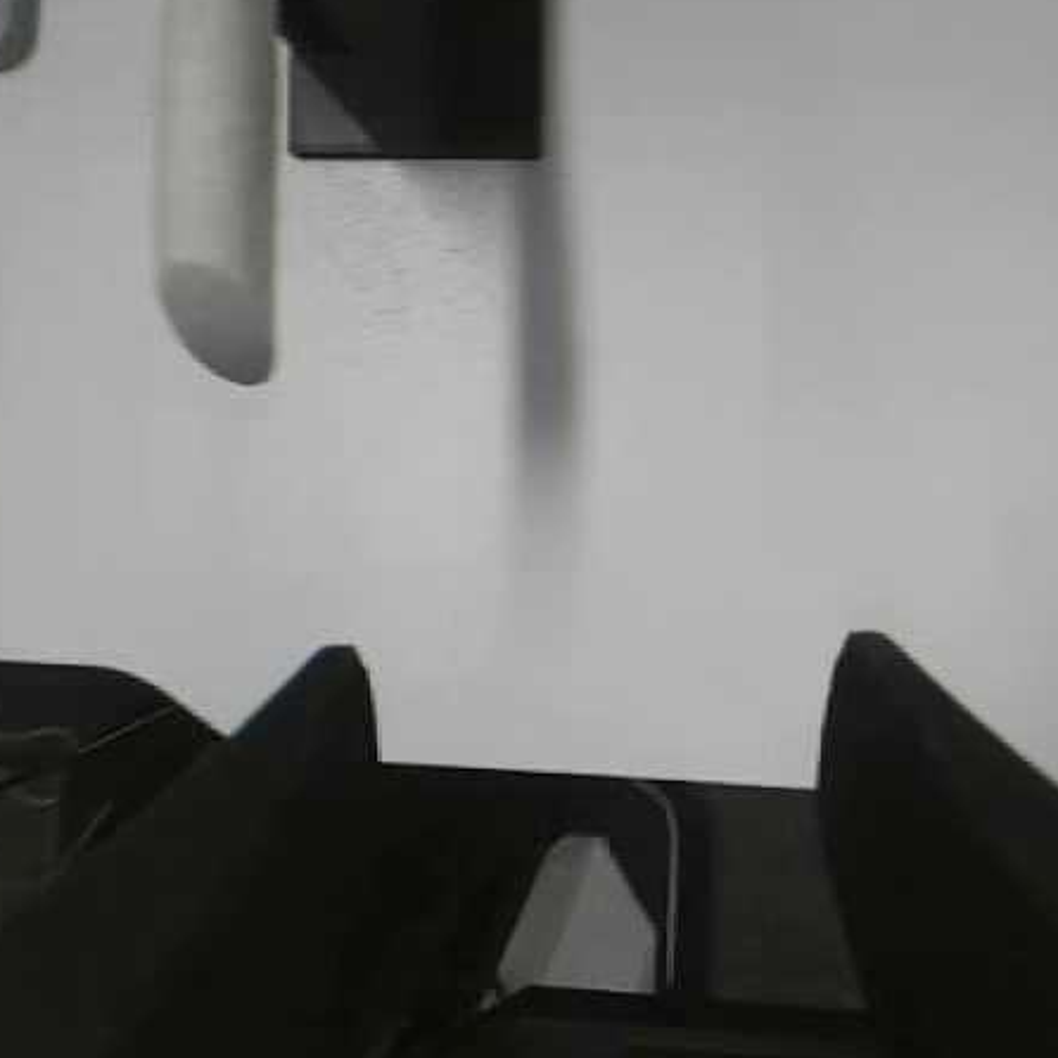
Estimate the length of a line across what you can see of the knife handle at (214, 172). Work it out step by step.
True size ≈ 2.0 cm
Edges: (160, 172), (274, 174)
Size in pixels = √((274 - 160)² + (174 - 172)²) = 114 px
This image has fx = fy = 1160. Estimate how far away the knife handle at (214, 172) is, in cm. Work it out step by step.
Depth = focal length · true size / size in pixels = 1160 · 2.0 / 114 = 20.4 cm
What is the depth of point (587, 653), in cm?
34.6
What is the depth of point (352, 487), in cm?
35.6
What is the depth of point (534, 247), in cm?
35.4
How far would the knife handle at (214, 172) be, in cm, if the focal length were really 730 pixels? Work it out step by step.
Depth = focal length · true size / size in pixels = 730 · 2.0 / 114 = 12.8 cm
